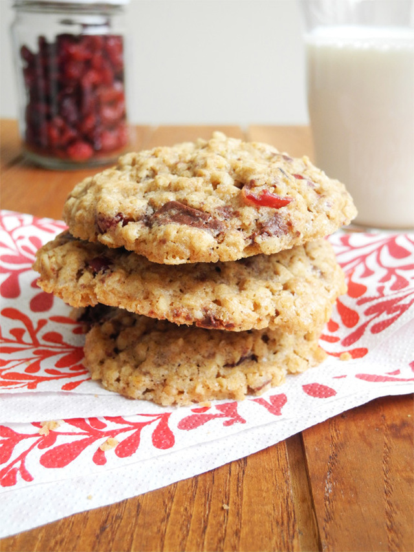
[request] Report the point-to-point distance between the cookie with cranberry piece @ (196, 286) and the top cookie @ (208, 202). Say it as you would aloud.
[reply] Two centimetres.
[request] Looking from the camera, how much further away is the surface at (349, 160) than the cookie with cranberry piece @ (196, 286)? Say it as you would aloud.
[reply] Twelve centimetres.
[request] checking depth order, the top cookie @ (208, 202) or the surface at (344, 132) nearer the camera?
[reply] The top cookie @ (208, 202).
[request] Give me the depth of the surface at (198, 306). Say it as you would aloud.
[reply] Twenty-five centimetres.
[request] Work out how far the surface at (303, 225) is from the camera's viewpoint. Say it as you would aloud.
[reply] Twenty-five centimetres.
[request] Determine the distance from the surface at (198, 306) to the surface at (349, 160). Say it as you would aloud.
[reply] Fifteen centimetres.
